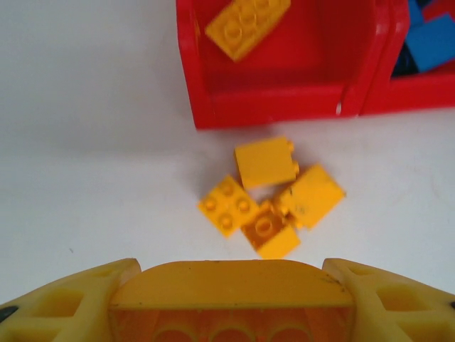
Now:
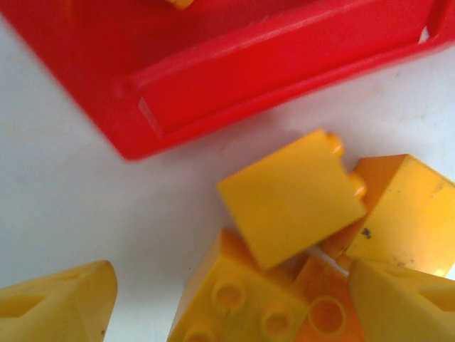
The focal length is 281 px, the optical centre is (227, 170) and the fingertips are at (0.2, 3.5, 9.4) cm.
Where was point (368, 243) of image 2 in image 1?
[290, 197]
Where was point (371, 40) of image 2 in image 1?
[314, 106]
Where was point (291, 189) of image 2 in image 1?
[266, 159]
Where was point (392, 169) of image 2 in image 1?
[310, 167]
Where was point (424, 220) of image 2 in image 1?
[316, 194]
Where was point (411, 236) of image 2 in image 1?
[309, 199]
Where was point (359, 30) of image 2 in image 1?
[309, 101]
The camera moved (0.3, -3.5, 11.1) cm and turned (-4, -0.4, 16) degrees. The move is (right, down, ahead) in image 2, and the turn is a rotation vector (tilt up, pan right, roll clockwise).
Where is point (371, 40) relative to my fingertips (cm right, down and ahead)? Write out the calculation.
In image 1: (314, 106)
Lens distortion: small
Corrected for the turn = (314, 106) rotated by (4, 0.4, -16) degrees = (294, 63)
Disparity in x = 294 - 371 = -77 px
Pixels from centre = 294 - 227 = 67 px
Depth = (focal length * move right - pixels from centre * move ahead) / disparity = (281 * 0.3 - 67 * 11.1) / (-77) = (84.3 - 743.7) / (-77) = -659.4 / (-77) = 8.6 cm
Right of the camera = (x - centre x) * depth / focal length = (371 - 227) * 8.6 / 281 = 4.4 cm
Down from the camera = (y - centre y) * depth / focal length = (40 - 170) * 8.6 / 281 = -4.0 cm
From the fingertips = (right, down, depth) - fingertips = (4.4, -4.0, 8.6) - (0.2, 3.5, 9.4) = (4.2, -7.5, -0.8) cm
If I closed now, would that point be between the fingertips? no
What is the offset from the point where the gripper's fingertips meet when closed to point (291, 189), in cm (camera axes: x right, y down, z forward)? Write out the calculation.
In image 1: (266, 159)
Lens distortion: small
Corrected for the turn = (266, 159) rotated by (4, 0.4, -16) degrees = (261, 129)
Disparity in y = 129 - 189 = -60 px
Pixels from centre = 129 - 170 = -41 px
Depth = (focal length * move down - pixels from centre * move ahead) / disparity = (281 * (-3.5) - (-41) * 11.1) / (-60) = (-983.5 - (-455.1)) / (-60) = -528.4 / (-60) = 8.8 cm
Right of the camera = (x - centre x) * depth / focal length = (291 - 227) * 8.8 / 281 = 2.0 cm
Down from the camera = (y - centre y) * depth / focal length = (189 - 170) * 8.8 / 281 = 0.6 cm
From the fingertips = (right, down, depth) - fingertips = (2.0, 0.6, 8.8) - (0.2, 3.5, 9.4) = (1.8, -2.9, -0.6) cm
If I closed now, would that point be between the fingertips? no
